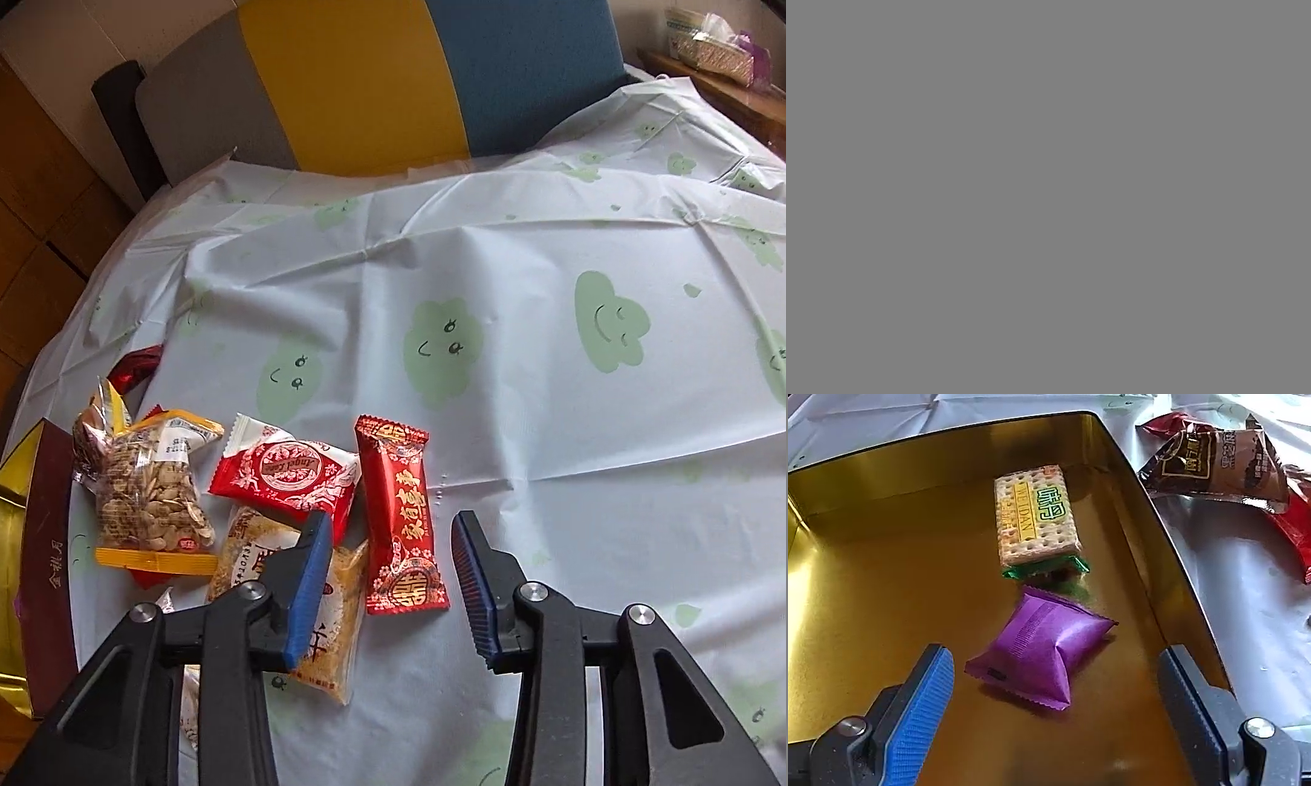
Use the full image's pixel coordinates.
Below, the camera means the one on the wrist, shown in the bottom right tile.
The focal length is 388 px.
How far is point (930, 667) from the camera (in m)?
0.10
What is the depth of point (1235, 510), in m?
0.28
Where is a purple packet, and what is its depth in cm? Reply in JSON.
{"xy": [1046, 649], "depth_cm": 17.4}
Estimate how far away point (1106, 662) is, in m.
0.20
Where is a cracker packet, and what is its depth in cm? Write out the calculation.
Pixel: (1036, 515)
Edge pixels: (997, 535), (1073, 517)
Span in the image = sqrt((1073 - 997)**2 + (535 - 517)**2) = 78 px
True span ~ 4.9 cm
Depth = focal length * true span / span in the image = 388 * 4.9 / 78 = 24.4 cm
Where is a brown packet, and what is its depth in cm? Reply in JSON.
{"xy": [1221, 464], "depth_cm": 26.5}
